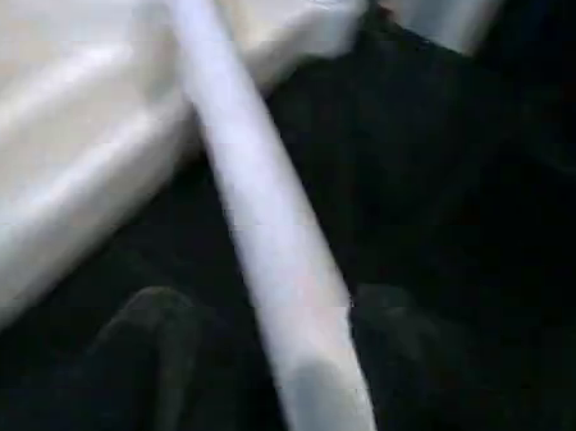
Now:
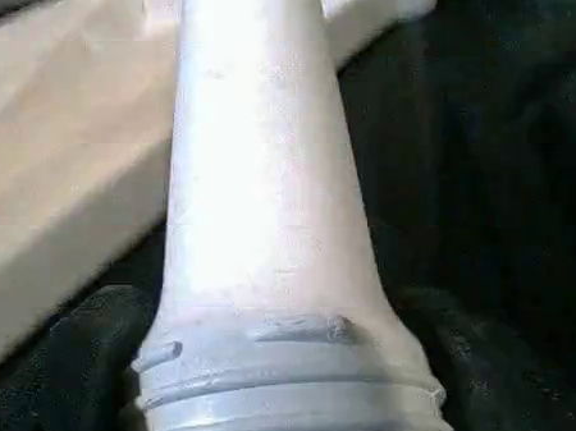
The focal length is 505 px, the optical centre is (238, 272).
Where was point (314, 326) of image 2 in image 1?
moved
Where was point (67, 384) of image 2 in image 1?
on the gripper
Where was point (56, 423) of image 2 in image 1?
on the gripper
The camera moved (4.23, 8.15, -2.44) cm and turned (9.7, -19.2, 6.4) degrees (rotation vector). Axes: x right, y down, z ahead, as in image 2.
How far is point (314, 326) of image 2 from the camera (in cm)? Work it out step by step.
Same point in image 1: it moved, so can't triangulate
Estimated depth ≈ 6.6 cm
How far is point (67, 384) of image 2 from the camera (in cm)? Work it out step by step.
Same point in image 1: it moves with the camera, so can't triangulate
Estimated depth ≈ 6.9 cm
